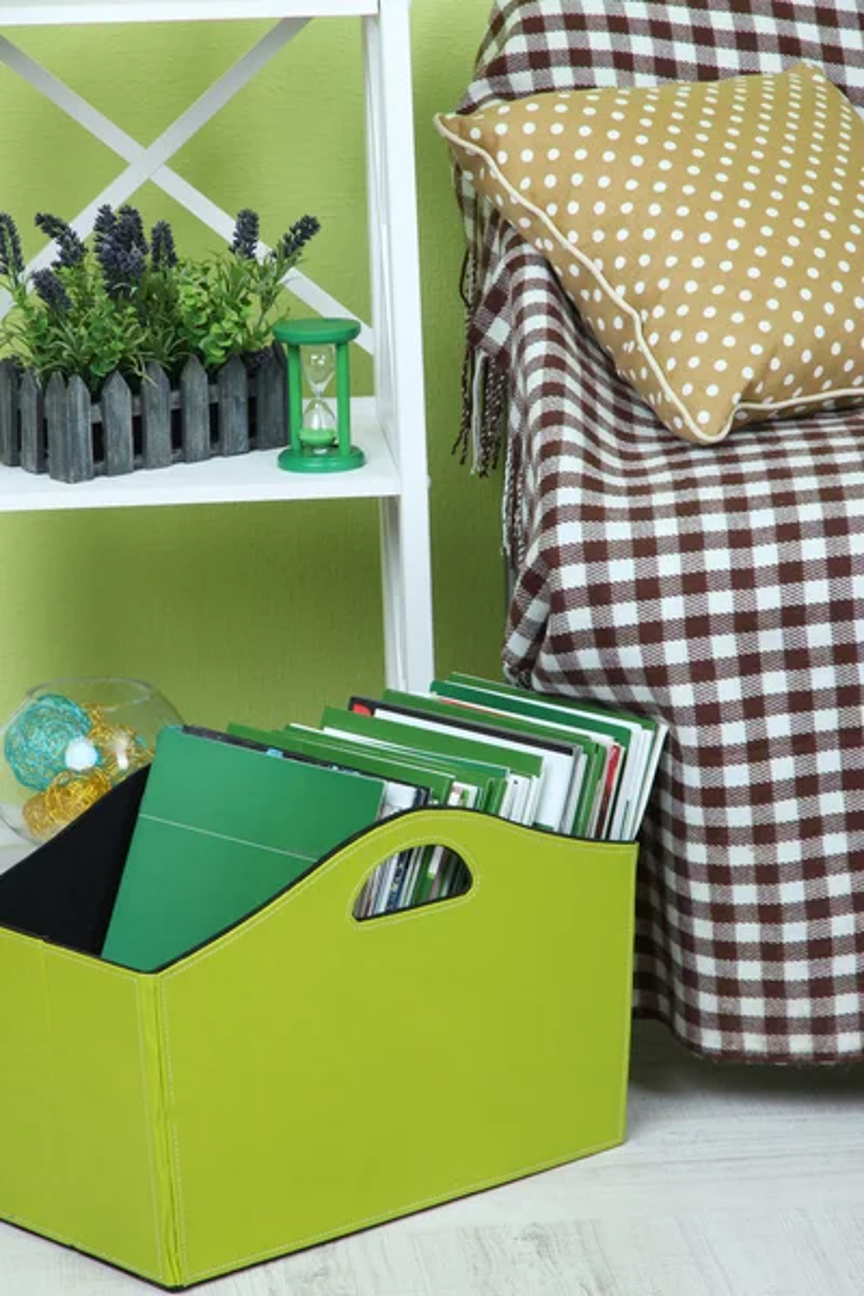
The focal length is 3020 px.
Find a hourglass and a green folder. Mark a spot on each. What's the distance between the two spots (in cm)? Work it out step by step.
Hourglass: at (320, 400), depth ≈ 274.9 cm
Green folder: at (223, 841), depth ≈ 235.3 cm
Offset in the image plane ≈ 38.0 cm
Depth offset = 274.9 - 235.3 = 39.6 cm
Total distance = √(offset in the image plane² + depth offset²) = √(38.0² + 39.6²) = 54.9 cm
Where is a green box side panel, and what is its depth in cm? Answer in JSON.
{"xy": [398, 1040], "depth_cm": 227.3}
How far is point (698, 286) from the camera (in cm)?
253.4
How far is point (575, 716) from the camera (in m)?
2.419
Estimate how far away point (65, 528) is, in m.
3.224
